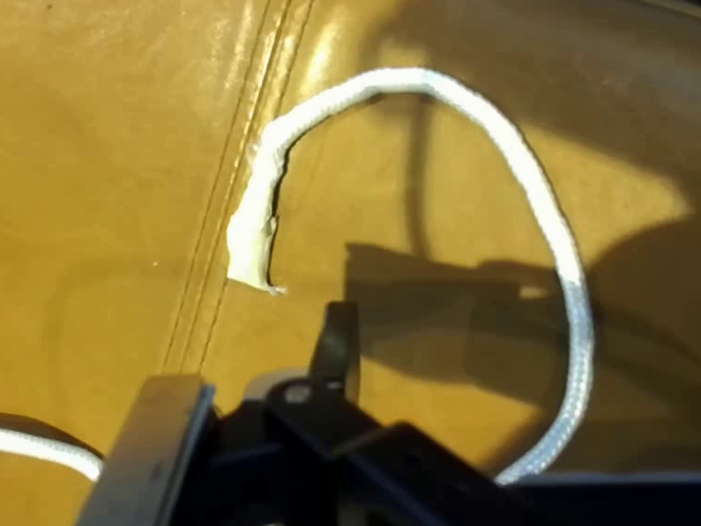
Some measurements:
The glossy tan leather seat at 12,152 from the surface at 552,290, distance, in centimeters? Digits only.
17.4
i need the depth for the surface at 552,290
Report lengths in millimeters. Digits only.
180
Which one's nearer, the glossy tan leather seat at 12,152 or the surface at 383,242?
surface at 383,242
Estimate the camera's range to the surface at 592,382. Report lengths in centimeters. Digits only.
18.0
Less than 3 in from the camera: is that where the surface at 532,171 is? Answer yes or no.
No
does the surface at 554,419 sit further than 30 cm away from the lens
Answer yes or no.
No
